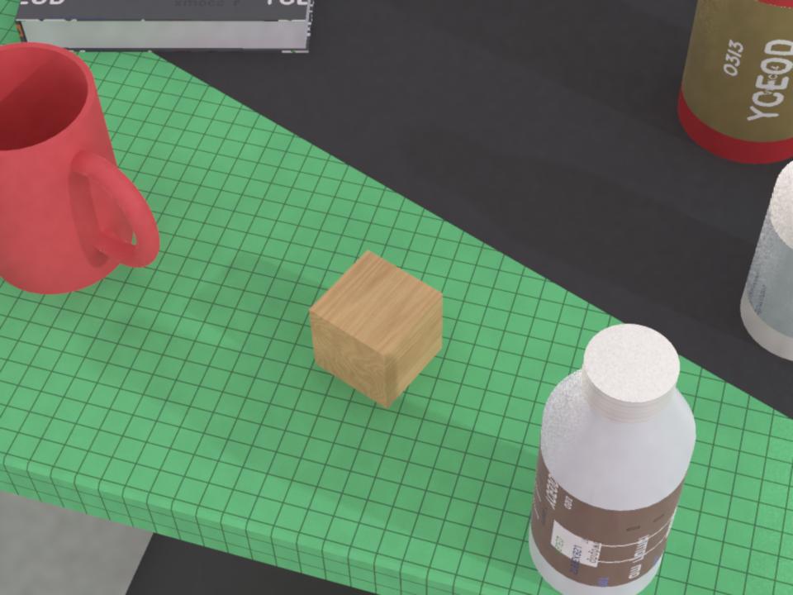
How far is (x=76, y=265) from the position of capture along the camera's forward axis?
23.55 inches

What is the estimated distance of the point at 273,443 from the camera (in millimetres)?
560

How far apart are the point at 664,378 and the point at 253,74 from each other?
13.25 inches

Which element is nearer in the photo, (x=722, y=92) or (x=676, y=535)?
(x=676, y=535)

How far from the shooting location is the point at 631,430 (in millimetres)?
436

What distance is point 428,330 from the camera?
56.4 centimetres

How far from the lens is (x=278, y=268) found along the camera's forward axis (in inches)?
24.24

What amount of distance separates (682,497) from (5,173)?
299 millimetres

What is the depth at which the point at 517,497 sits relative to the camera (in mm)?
542

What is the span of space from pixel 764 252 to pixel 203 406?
0.239m

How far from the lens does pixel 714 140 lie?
2.118 ft

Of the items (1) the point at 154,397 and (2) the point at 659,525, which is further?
(1) the point at 154,397

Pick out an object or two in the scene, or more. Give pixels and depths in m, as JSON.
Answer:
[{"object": "bottle", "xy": [610, 465], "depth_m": 0.443}, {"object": "mug", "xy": [62, 178], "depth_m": 0.557}]

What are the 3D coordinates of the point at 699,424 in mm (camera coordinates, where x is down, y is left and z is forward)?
(52, -124, 561)

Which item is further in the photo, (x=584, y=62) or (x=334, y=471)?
(x=584, y=62)

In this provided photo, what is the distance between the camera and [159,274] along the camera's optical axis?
0.615 meters

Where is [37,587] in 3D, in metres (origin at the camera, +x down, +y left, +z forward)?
(0.275, 0.341, 1.298)

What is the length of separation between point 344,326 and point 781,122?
0.760 feet
